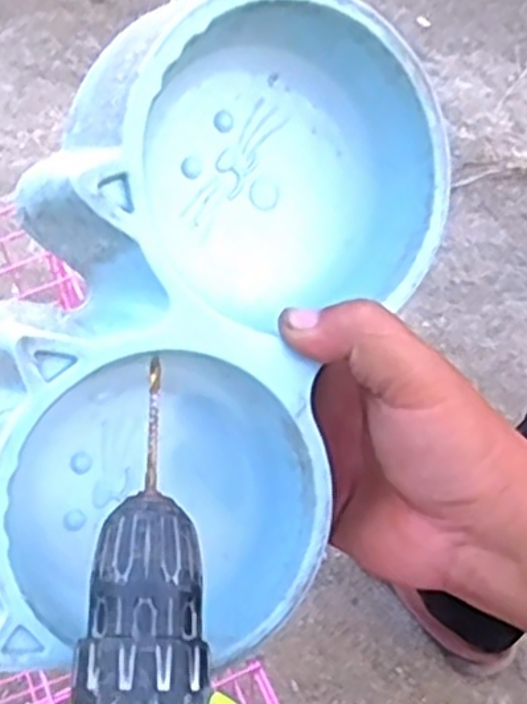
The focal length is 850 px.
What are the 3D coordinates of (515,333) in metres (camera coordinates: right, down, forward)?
(0.330, -0.021, 1.160)

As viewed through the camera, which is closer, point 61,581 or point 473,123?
point 61,581

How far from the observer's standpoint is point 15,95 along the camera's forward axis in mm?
1444

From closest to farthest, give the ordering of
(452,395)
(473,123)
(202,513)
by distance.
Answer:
(452,395)
(202,513)
(473,123)

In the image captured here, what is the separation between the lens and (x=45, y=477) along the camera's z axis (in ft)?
1.04

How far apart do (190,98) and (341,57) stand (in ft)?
0.20

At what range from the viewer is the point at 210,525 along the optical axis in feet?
1.12

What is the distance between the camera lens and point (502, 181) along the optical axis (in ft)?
4.40

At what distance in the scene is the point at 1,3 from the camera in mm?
1621

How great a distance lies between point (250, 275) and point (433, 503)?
11.3cm

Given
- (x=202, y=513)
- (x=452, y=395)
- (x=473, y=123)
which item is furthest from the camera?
(x=473, y=123)

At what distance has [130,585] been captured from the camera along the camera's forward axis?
26.6 centimetres

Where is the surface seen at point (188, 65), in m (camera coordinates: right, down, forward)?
(-0.028, -0.104, 0.324)

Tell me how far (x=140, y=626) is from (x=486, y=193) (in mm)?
1168

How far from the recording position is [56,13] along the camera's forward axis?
160.7cm

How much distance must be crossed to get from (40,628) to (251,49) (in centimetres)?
22.6

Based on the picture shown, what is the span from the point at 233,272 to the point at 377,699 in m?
0.66

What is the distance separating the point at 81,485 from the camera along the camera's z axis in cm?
32.2

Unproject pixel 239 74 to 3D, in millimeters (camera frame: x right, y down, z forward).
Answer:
(-10, -103, 334)

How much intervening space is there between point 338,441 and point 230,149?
4.92 inches

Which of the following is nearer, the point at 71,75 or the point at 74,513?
the point at 74,513

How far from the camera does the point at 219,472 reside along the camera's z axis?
1.121 feet
